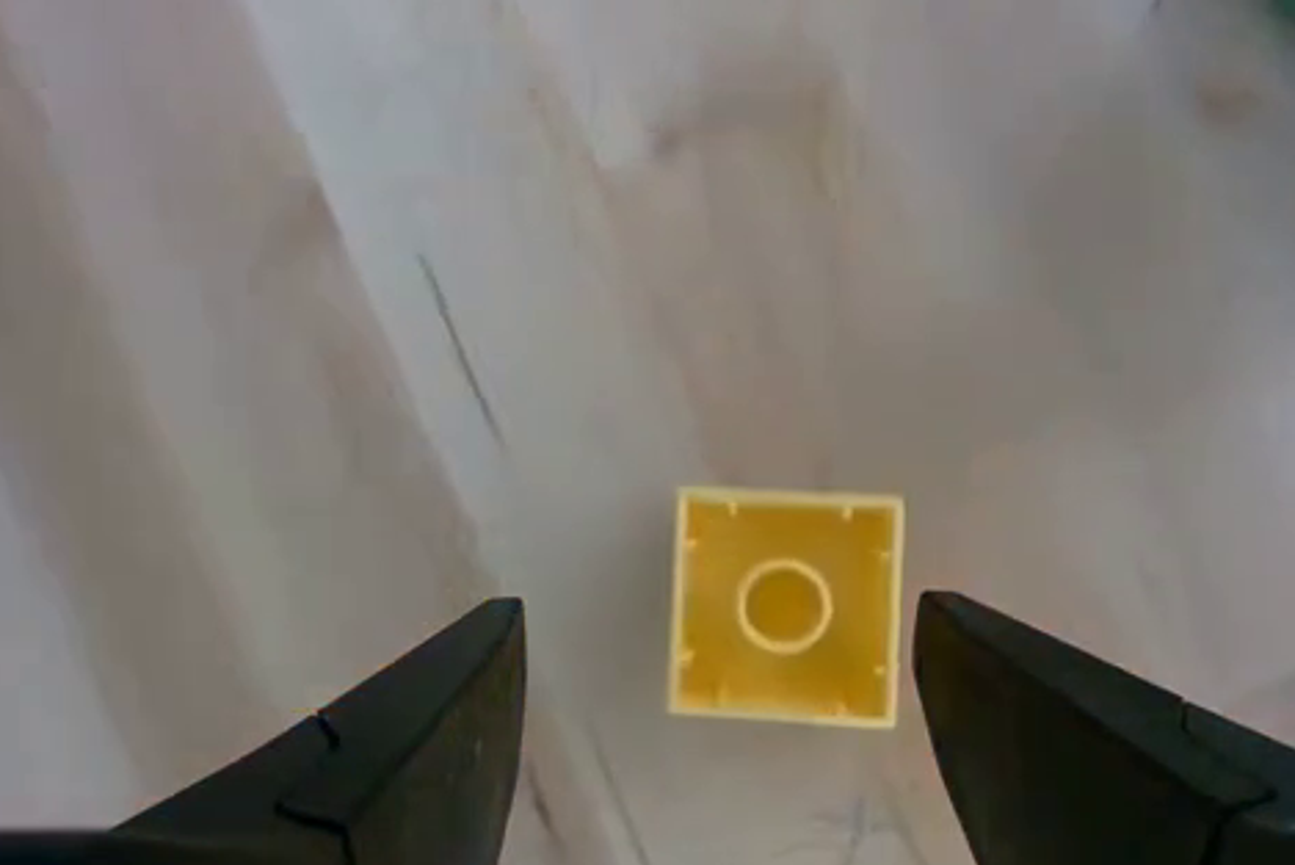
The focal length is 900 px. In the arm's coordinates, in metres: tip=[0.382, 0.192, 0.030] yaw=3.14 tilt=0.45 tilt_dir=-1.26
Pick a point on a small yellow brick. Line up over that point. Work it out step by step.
Small yellow brick: pixel (785, 554)
Spot straight below the gripper: (753, 636)
Error right in the image ~ 0.005 m
Error up in the image ~ 0.011 m
Image right, in the arm's axes = (cos(yaw), sin(yaw)) = (cos(3.14), sin(3.14)) = (-1.000, 0.002)
Image up, in the arm's axes = (-sin(yaw), cos(yaw)) = (-0.002, -1.000)
Move = error right * image right + error up * image up = 0.005 * (-1.000, 0.002) + 0.011 * (-0.002, -1.000) = (-0.005, -0.011) m
Target = tip + move = (0.382, 0.192) + (-0.005, -0.011) = (0.377, 0.181) m
Length of the move = sqrt((-0.005)**2 + (-0.011)**2) = 0.012 m
Lined up already (within 0.02 m)? 0.012 < 0.02, so yes
